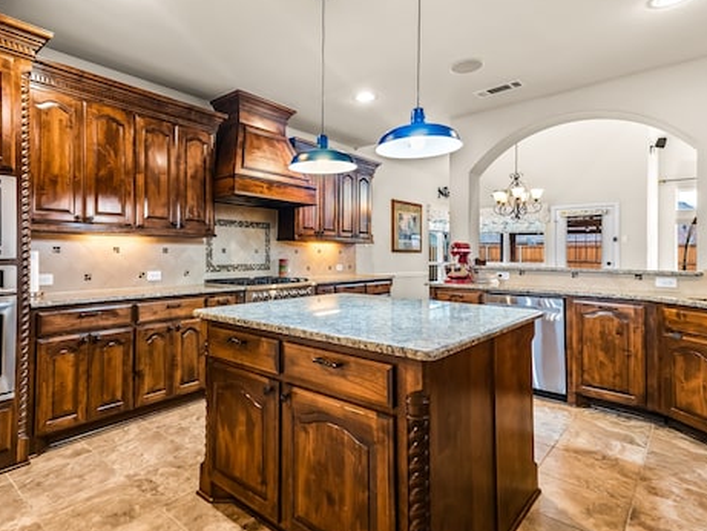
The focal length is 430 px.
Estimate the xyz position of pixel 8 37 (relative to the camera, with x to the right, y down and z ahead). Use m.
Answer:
(-1.93, -1.27, 2.12)

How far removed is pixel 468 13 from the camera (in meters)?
2.72

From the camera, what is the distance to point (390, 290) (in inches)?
238

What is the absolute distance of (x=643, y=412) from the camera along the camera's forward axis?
349 centimetres

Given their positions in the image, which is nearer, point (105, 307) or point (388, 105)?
point (105, 307)

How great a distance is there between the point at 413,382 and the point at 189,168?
9.56 ft

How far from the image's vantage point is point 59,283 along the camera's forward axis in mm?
2972

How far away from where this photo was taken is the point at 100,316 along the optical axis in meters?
2.68

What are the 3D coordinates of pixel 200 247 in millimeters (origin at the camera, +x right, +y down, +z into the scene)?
(-1492, -173, 3995)

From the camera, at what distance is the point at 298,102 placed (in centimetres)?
422

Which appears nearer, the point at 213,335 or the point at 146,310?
the point at 213,335

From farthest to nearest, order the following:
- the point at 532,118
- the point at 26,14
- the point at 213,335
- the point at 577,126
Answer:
1. the point at 577,126
2. the point at 532,118
3. the point at 26,14
4. the point at 213,335

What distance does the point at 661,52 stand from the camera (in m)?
3.47

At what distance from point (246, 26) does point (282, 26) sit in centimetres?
25

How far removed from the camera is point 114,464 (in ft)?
7.93

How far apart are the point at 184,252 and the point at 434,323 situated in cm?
280

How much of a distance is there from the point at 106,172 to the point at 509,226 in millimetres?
8121

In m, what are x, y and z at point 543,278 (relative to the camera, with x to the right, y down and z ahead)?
(1.75, 0.11, 4.31)

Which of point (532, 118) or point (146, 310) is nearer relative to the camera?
point (146, 310)

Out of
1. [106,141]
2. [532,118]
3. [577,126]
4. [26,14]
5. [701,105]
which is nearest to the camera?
[26,14]

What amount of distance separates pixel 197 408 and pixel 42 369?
1203 millimetres

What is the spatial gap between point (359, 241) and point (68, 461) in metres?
3.95

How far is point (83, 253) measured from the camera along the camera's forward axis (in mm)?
3107
